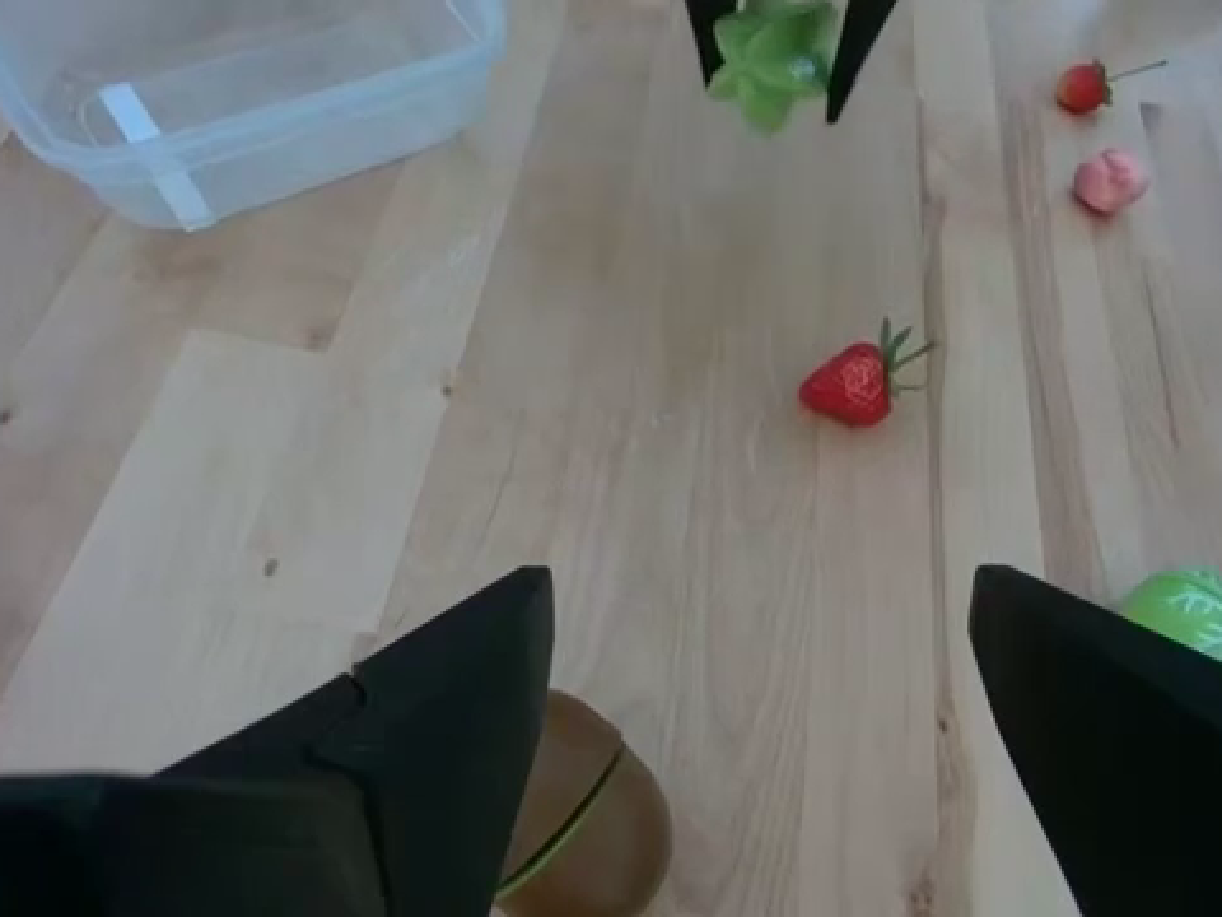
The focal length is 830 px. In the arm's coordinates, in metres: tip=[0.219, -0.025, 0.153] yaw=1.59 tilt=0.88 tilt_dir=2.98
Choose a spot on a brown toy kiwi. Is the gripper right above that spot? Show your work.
Brown toy kiwi: at (591, 844)
Spot straight below the gripper: (633, 769)
Offset right in the image ~ -0.010 m
Offset up in the image ~ -0.019 m
Image right, in the arm's axes = (cos(yaw), sin(yaw)) = (cos(1.59), sin(1.59)) = (-0.019, 1.000)
Image up, in the arm's axes = (-sin(yaw), cos(yaw)) = (-1.000, -0.019)
Move = offset right * image right + offset up * image up = -0.010 * (-0.019, 1.000) + (-0.019) * (-1.000, -0.019) = (0.019, -0.010) m
New position = tip + move = (0.219, -0.025) + (0.019, -0.010) = (0.238, -0.035) m
Length of the move = sqrt(0.019**2 + (-0.010)**2) = 0.021 m
Lined up (within 0.02 m)? 0.021 >= 0.02, so no
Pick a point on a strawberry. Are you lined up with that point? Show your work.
Strawberry: at (851, 390)
Spot straight below the gripper: (633, 769)
Offset right in the image ~ 0.080 m
Offset up in the image ~ 0.140 m
Image right, in the arm's axes = (cos(yaw), sin(yaw)) = (cos(1.59), sin(1.59)) = (-0.019, 1.000)
Image up, in the arm's axes = (-sin(yaw), cos(yaw)) = (-1.000, -0.019)
Move = offset right * image right + offset up * image up = 0.080 * (-0.019, 1.000) + 0.140 * (-1.000, -0.019) = (-0.142, 0.077) m
New position = tip + move = (0.219, -0.025) + (-0.142, 0.077) = (0.077, 0.052) m
Length of the move = sqrt((-0.142)**2 + 0.077**2) = 0.162 m
Lined up (within 0.02 m)? 0.162 >= 0.02, so no
